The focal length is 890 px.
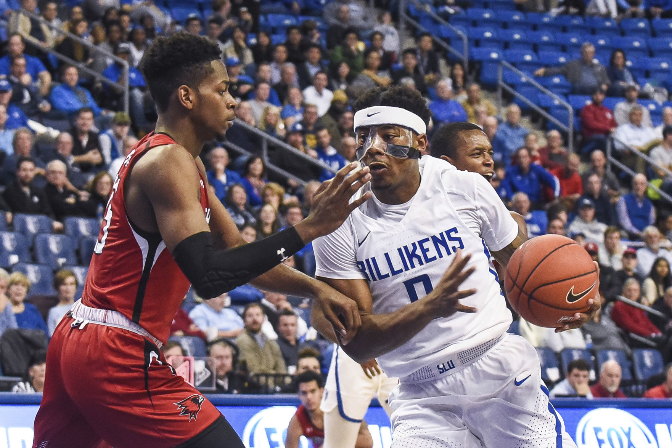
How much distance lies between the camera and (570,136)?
13820 mm

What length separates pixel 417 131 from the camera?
408 centimetres

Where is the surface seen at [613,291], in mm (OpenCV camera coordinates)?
(3316, 803, 10664)

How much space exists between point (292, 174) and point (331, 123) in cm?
107

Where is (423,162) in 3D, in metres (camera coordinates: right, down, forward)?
(0.41, -0.29, 4.16)

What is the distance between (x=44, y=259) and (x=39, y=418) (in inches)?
225

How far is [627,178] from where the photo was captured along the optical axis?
14.0m

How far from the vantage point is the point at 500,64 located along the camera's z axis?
14.9 m

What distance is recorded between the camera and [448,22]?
1605 cm

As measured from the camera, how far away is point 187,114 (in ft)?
11.2

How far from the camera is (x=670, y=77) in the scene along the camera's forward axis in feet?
53.1

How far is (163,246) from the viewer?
3.28 meters

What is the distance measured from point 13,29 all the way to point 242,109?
9.82 feet

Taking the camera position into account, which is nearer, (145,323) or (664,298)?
(145,323)

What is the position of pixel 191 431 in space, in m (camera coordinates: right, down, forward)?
(-0.52, 0.74, 3.21)

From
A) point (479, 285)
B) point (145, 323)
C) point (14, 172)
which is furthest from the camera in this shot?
point (14, 172)

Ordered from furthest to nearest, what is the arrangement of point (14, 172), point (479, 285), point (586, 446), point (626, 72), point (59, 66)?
point (626, 72) > point (59, 66) > point (14, 172) > point (586, 446) > point (479, 285)

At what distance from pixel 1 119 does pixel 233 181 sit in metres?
2.64

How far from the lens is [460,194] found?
3949mm

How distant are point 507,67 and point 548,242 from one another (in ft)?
38.5

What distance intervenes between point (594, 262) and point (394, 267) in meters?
0.87

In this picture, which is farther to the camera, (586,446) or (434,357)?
(586,446)

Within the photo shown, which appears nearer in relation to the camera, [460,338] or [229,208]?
[460,338]
